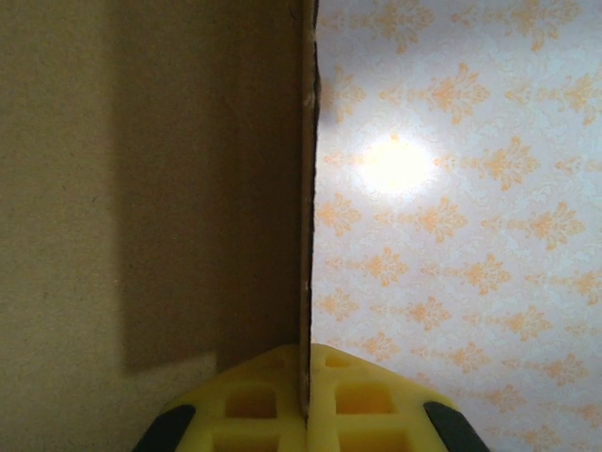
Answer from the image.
Tell me: the surface at (498, 320) or the paper box near (141, 188), which is nearer the camera?

The paper box near (141, 188).

Of the surface at (517, 251) and the surface at (183, 79), which sits deeper in the scene?

The surface at (517, 251).

Would you say the surface at (356, 296) is behind the surface at (205, 250), depth-wise, from the camera's view?

Yes.

The surface at (544, 417) — depth? No need to be exact.

Around 54cm.

The surface at (454, 70) is how far from the camera? No need to be exact.

Around 36cm.

How far is it from the surface at (454, 70) over to the paper box near (141, 188)? No need to be exact.

Around 36cm.

